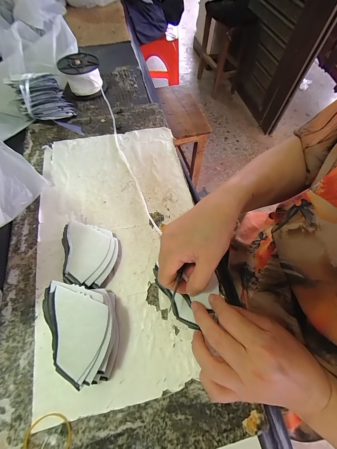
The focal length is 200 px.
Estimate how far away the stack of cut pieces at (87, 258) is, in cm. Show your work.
Edge pixels: (89, 224), (89, 288)
True size ≈ 9.2 cm
Size in the image = 288 - 224 = 64 px
Distance = focal length × true size / size in the image = 200 × 9.2 / 64 = 28.7 cm
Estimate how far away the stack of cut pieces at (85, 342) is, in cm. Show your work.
Edge pixels: (67, 283), (79, 390)
True size ≈ 12.7 cm
Size in the image = √((79 - 67)² + (390 - 283)²) = 108 px
Distance = focal length × true size / size in the image = 200 × 12.7 / 108 = 23.5 cm
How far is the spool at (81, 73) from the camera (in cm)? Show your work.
Edge pixels: (72, 53), (91, 99)
True size ≈ 11.8 cm
Size in the image = √((91 - 72)² + (99 - 53)²) = 50 px
Distance = focal length × true size / size in the image = 200 × 11.8 / 50 = 47.2 cm
